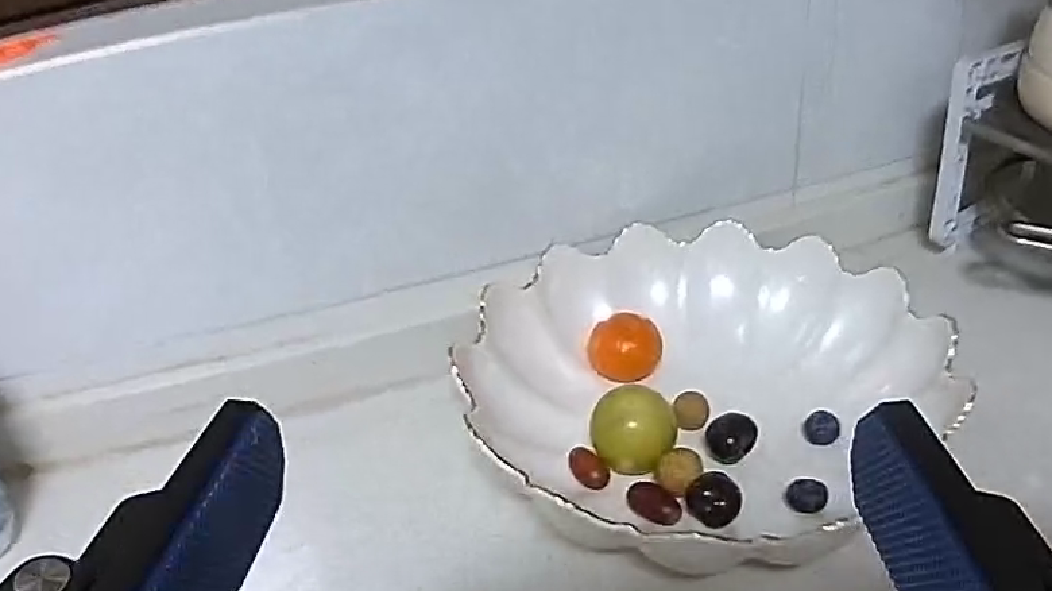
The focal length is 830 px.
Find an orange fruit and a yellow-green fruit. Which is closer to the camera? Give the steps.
Orange fruit: pixel (625, 344), depth ≈ 50.6 cm
Yellow-green fruit: pixel (631, 424), depth ≈ 42.5 cm
Comparison: 42.5 < 50.6
Closer: yellow-green fruit
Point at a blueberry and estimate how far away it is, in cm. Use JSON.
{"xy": [728, 436], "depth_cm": 43.5}
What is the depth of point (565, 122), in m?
0.530
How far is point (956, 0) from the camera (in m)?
0.644
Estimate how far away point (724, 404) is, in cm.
49.2
